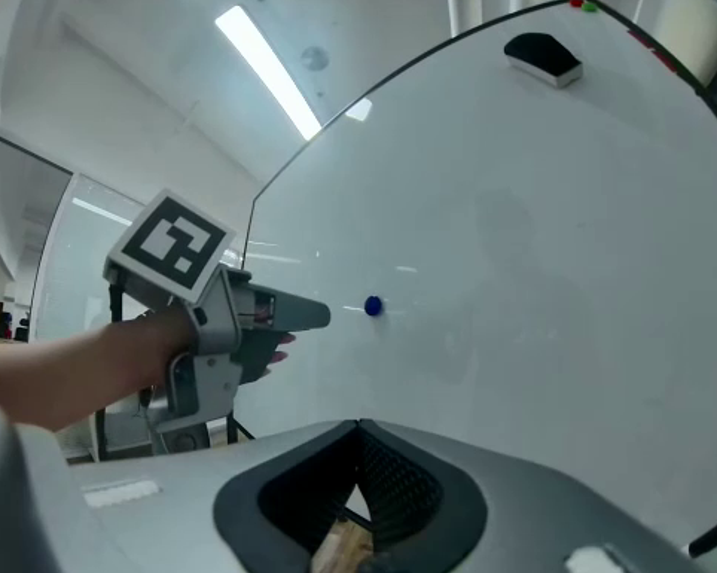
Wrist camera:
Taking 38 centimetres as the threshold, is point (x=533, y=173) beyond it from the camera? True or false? false
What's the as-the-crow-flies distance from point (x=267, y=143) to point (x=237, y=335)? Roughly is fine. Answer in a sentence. The distance is about 305 centimetres.
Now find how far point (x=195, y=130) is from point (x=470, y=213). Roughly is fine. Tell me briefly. Estimated: 332 centimetres.
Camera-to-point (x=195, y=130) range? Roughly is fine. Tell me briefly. Looks like 210 centimetres.
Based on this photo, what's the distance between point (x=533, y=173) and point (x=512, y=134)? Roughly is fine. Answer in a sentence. My estimate is 7 centimetres.
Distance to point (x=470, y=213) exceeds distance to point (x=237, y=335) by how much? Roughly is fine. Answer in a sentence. That's about 12 centimetres.
